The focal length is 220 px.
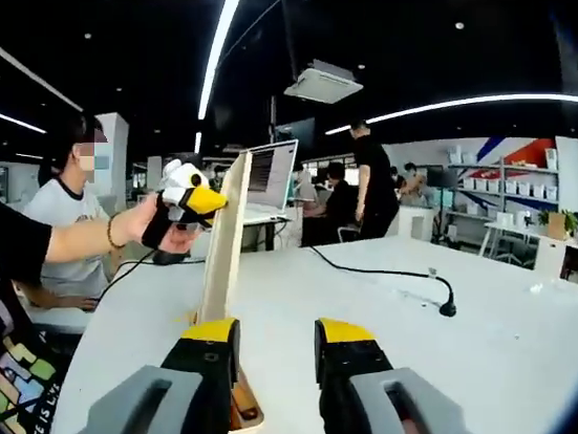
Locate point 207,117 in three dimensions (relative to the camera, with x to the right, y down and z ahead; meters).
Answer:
(-1.770, -2.187, 4.271)

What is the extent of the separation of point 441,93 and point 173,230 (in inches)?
160.71

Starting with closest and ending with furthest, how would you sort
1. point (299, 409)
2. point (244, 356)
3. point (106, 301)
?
point (299, 409) < point (244, 356) < point (106, 301)

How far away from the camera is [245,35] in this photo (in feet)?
2.021

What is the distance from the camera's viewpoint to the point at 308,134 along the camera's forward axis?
185.5 centimetres

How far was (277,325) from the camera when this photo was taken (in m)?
0.309

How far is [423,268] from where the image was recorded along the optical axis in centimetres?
54.9

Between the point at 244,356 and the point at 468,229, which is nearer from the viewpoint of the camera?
the point at 244,356

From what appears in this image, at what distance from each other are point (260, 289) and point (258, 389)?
0.254 m

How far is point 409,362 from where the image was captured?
0.209 metres

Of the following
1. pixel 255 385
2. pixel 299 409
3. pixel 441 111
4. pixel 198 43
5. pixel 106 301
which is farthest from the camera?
pixel 441 111

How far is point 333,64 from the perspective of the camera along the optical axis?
251.9cm

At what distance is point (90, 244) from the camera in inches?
10.15

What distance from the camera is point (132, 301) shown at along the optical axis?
0.311 meters

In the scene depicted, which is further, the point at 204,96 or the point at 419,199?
the point at 419,199

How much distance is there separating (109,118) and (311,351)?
16.197 ft

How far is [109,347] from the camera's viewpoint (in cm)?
18.2

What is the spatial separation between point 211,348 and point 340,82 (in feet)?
10.911

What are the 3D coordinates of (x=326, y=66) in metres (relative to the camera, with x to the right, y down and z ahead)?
(0.534, -2.036, 2.464)

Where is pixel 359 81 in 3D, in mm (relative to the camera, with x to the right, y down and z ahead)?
(1118, -2117, 2862)

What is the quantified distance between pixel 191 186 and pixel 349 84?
10.426 ft

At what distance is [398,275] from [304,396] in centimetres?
43.4

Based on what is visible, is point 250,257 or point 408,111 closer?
point 250,257
